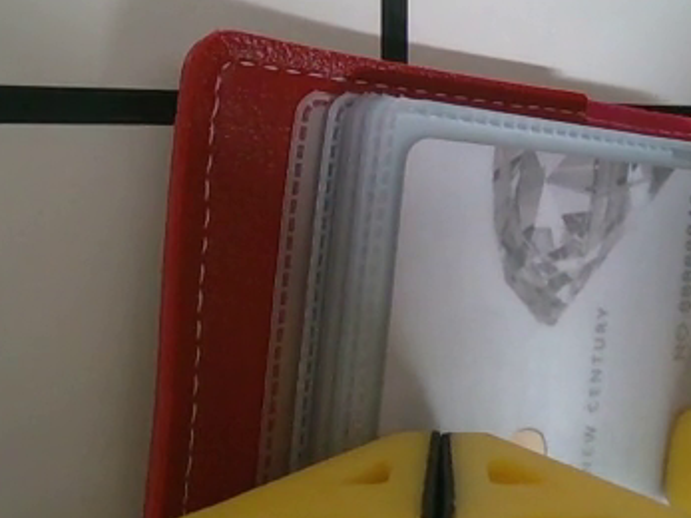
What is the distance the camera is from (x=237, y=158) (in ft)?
0.281

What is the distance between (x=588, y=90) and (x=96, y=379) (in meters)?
0.080

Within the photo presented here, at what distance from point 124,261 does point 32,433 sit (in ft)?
0.067

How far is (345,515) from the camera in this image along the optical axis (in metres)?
0.074

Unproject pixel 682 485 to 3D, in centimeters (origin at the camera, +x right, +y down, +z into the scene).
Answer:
(4.9, 3.3, 11.3)

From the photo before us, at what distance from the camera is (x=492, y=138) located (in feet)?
0.311

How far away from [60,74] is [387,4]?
0.135 feet

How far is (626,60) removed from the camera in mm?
119

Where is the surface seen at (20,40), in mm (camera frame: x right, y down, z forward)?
(-34, -23, 85)

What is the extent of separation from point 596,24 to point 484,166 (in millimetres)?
39

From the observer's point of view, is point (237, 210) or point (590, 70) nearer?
point (237, 210)

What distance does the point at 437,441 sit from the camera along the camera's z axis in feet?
0.288

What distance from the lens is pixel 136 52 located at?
9.0 centimetres

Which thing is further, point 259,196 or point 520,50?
point 520,50

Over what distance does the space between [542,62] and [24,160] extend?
0.232ft

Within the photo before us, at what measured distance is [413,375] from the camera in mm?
95

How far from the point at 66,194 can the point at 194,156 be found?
0.016 meters

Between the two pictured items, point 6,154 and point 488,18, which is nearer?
point 6,154

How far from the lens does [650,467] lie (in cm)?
11.5

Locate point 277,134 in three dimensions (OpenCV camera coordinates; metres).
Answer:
(-0.007, -0.014, 0.087)

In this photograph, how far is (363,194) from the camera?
0.292 feet
